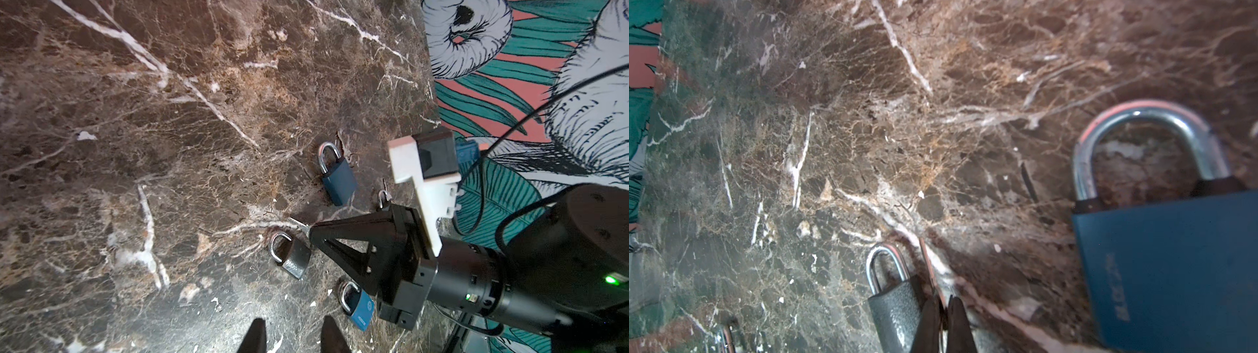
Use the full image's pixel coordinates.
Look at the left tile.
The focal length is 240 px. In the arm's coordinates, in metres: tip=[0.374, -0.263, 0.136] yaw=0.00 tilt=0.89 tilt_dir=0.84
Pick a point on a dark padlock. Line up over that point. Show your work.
Dark padlock: at (293, 257)
Where the gripper would land: (189, 282)
Gap right in the picture: about 0.094 m
Gap up in the picture: about 0.012 m
Picture right, in the arm's axes = (cos(yaw), sin(yaw)) = (cos(0.00), sin(0.00)) = (1.000, 0.000)
Picture up, in the arm's axes = (-sin(yaw), cos(yaw)) = (0.000, 1.000)
Move = gap right * picture right + gap up * picture up = 0.094 * (1.000, 0.000) + 0.012 * (0.000, 1.000) = (0.094, 0.012) m
Target = tip + move = (0.374, -0.263) + (0.094, 0.012) = (0.468, -0.251) m
Length of the move = sqrt(0.094^2 + 0.012^2) = 0.095 m
Lined up already (within 0.02 m)? 0.095 >= 0.02, so no
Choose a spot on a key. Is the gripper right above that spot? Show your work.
Key: at (298, 224)
Where the gripper would land: (189, 282)
Gap right in the picture: about 0.111 m
Gap up in the picture: about 0.044 m
Picture right, in the arm's axes = (cos(yaw), sin(yaw)) = (cos(0.00), sin(0.00)) = (1.000, 0.000)
Picture up, in the arm's axes = (-sin(yaw), cos(yaw)) = (0.000, 1.000)
Move = gap right * picture right + gap up * picture up = 0.111 * (1.000, 0.000) + 0.044 * (0.000, 1.000) = (0.111, 0.044) m
Target = tip + move = (0.374, -0.263) + (0.111, 0.044) = (0.485, -0.219) m
Length of the move = sqrt(0.111^2 + 0.044^2) = 0.119 m
Lined up (within 0.02 m)? 0.119 >= 0.02, so no
